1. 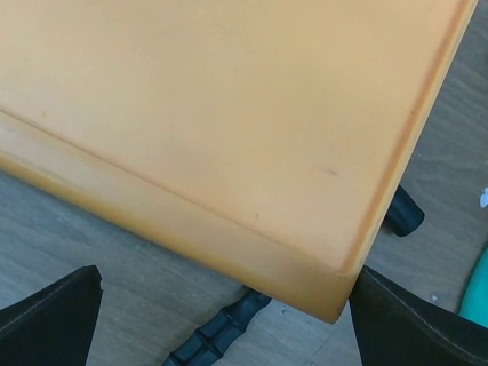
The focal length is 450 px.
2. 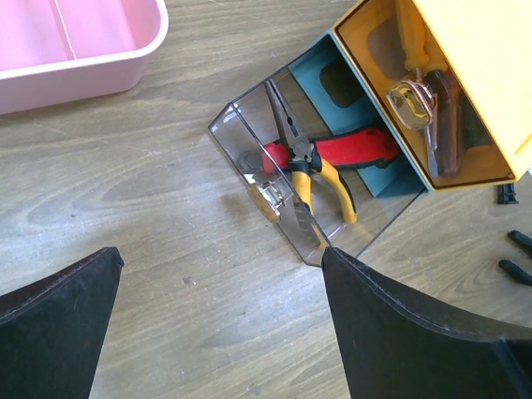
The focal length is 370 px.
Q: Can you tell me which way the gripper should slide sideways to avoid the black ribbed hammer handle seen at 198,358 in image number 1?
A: right
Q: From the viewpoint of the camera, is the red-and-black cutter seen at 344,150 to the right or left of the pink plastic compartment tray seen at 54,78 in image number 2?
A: right
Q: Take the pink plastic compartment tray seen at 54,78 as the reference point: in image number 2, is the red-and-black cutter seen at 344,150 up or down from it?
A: down
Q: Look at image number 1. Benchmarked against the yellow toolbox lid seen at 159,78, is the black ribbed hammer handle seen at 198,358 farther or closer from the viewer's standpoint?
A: farther
